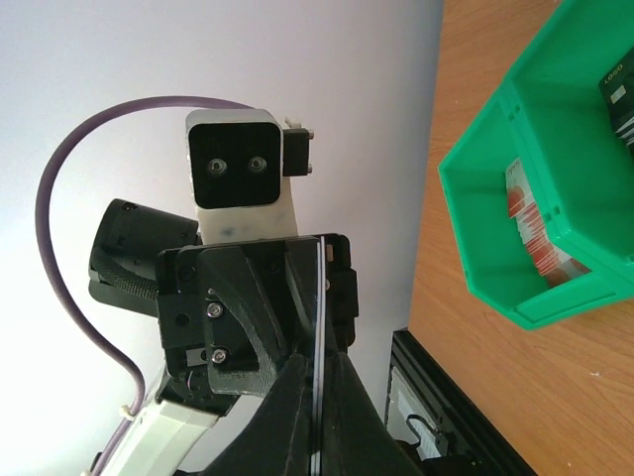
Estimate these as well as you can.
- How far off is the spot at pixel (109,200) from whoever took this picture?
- Roughly 60.5 cm from the viewpoint.
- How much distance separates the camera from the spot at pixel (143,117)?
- It's 58.4 cm away.
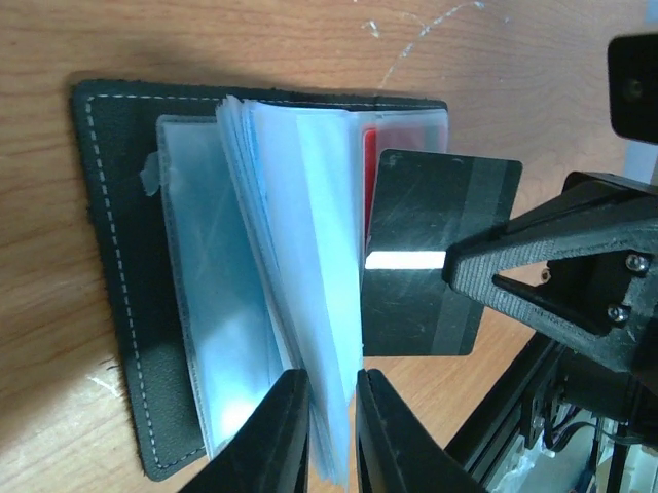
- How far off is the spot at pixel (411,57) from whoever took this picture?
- Roughly 16.9 cm from the viewpoint.
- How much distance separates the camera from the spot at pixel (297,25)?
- It's 12.4 cm away.
